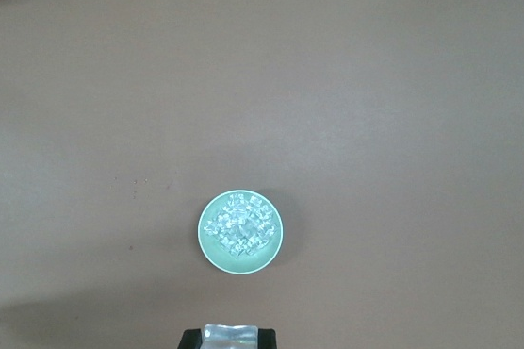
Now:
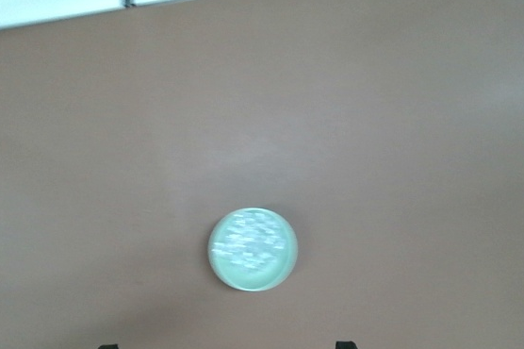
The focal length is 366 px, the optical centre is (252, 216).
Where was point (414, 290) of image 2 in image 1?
[414, 301]
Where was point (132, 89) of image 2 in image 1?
[145, 57]
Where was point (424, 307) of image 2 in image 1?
[423, 321]
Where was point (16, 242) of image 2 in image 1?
[27, 194]
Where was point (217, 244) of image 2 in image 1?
[208, 222]
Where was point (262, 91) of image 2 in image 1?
[275, 70]
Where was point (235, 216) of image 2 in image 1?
[229, 196]
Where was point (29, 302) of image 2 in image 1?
[33, 250]
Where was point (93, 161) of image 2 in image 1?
[101, 126]
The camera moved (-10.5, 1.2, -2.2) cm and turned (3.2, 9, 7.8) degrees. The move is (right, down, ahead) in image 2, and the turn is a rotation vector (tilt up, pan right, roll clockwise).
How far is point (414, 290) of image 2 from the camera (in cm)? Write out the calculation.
Same point in image 1: (414, 301)
Lens distortion: small
Without the rotation = (414, 301) rotated by (-3.2, -9, -7.8) degrees = (362, 299)
Shift in x = 362 - 414 = -52 px
Pixels from centre = 362 - 252 = 110 px
Depth = (focal length · move right - pixels from centre · move ahead) / shift = (366 · (-10.5) - 110 · (-2.2)) / (-52) = (-3843 - (-242)) / (-52) = -3601 / (-52) = 69.2 cm
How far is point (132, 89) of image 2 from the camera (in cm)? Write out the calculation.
Same point in image 1: (145, 57)
Lens distortion: small
Without the rotation = (145, 57) rotated by (-3.2, -9, -7.8) degrees = (62, 92)
Shift in x = 62 - 132 = -70 px
Pixels from centre = 62 - 252 = -190 px
Depth = (focal length · move right - pixels from centre · move ahead) / shift = (366 · (-10.5) - (-190) · (-2.2)) / (-70) = (-3843 - 418) / (-70) = -4261 / (-70) = 60.9 cm
